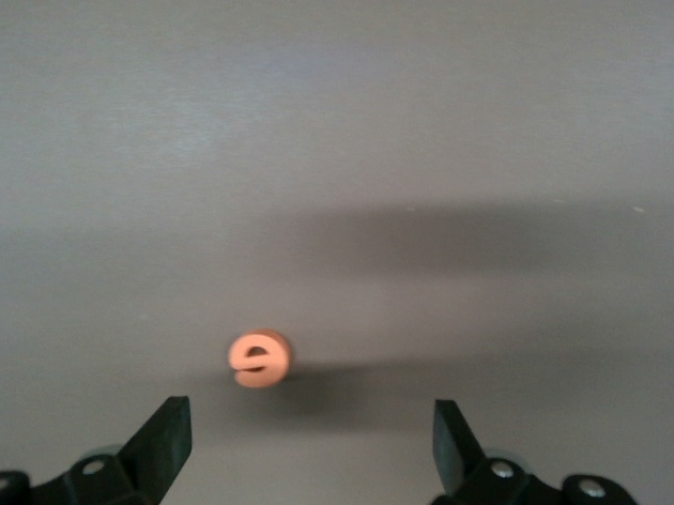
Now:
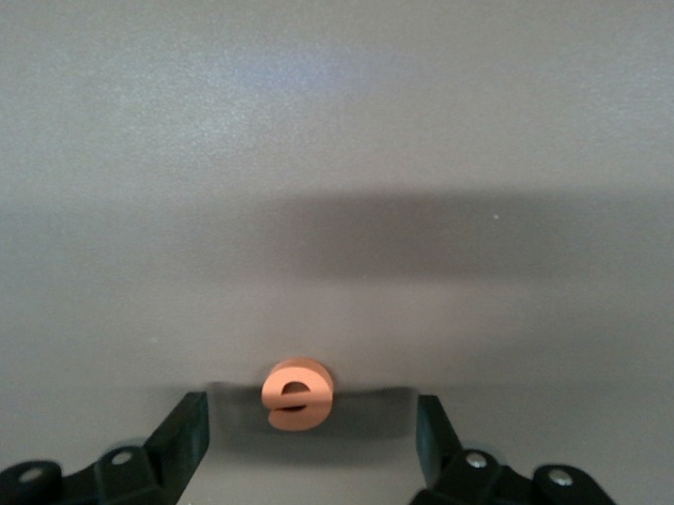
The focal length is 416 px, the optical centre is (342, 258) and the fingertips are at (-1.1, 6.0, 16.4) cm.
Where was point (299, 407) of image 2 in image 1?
[260, 368]
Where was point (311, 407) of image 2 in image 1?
[270, 368]
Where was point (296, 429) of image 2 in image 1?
[258, 386]
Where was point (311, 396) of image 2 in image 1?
[270, 359]
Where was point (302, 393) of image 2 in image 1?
[262, 356]
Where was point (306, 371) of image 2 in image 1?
[266, 338]
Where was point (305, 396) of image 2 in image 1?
[265, 359]
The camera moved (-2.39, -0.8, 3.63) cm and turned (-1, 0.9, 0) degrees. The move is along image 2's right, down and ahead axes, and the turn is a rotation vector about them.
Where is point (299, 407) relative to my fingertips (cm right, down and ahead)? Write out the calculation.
Same point in image 1: (260, 368)
Lens distortion: small
Without the rotation = (260, 368) rotated by (1, -0.9, 0) degrees = (254, 361)
Disparity in y = 361 − 407 = -46 px
Pixels from centre = 361 − 258 = 103 px
Depth = (focal length × move down − pixels from centre × move ahead) / disparity = (416 × (-0.8) − 103 × 3.63) / (-46) = (-332.8 − 373.89) / (-46) = -706.69 / (-46) = 15.4 cm
Right of the camera = (x − centre x) × depth / focal length = (299 − 342) × 15.4 / 416 = -1.6 cm
Down from the camera = (y − centre y) × depth / focal length = (407 − 258) × 15.4 / 416 = 5.5 cm
From the fingertips = (right, down, depth) − fingertips = (-1.6, 5.5, 15.4) − (-1.1, 6.0, 16.4) = (-0.5, -0.5, -1.0) cm
If I closed now, would that point be between the fingertips? yes
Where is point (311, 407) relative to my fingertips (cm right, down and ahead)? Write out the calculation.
Same point in image 1: (270, 368)
Lens distortion: small
Without the rotation = (270, 368) rotated by (1, -0.9, 0) degrees = (264, 361)
Disparity in x = 264 − 311 = -47 px
Pixels from centre = 264 − 342 = -78 px
Depth = (focal length × move right − pixels from centre × move ahead) / disparity = (416 × (-2.39) − (-78) × 3.63) / (-47) = (-994.24 − (-283.14)) / (-47) = -711.1 / (-47) = 15.1 cm
Right of the camera = (x − centre x) × depth / focal length = (311 − 342) × 15.1 / 416 = -1.1 cm
Down from the camera = (y − centre y) × depth / focal length = (407 − 258) × 15.1 / 416 = 5.4 cm
From the fingertips = (right, down, depth) − fingertips = (-1.1, 5.4, 15.1) − (-1.1, 6.0, 16.4) = (0.0, -0.6, -1.3) cm
If I closed now, would that point be between the fingertips? yes
